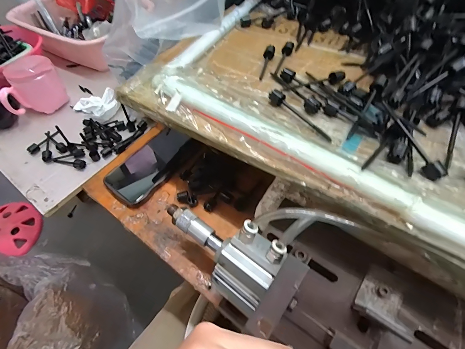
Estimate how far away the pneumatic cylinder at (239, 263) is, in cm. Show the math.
Edge pixels: (171, 204), (270, 337)
Real size ≈ 16.9 cm
Size in pixels = √((270 - 171)² + (337 - 204)²) = 166 px
Focal length ≈ 260 px
Distance = focal length × real size / size in pixels = 260 × 16.9 / 166 = 26.5 cm
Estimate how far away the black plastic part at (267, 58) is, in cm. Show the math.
Edge pixels: (274, 46), (259, 79)
Real size ≈ 4.9 cm
Size in pixels = √((274 - 259)² + (79 - 46)²) = 36 px
Distance = focal length × real size / size in pixels = 260 × 4.9 / 36 = 35.4 cm
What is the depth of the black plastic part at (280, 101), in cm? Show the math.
Edge pixels: (273, 89), (329, 142)
Real size ≈ 8.5 cm
Size in pixels = √((329 - 273)² + (142 - 89)²) = 77 px
Distance = focal length × real size / size in pixels = 260 × 8.5 / 77 = 28.7 cm
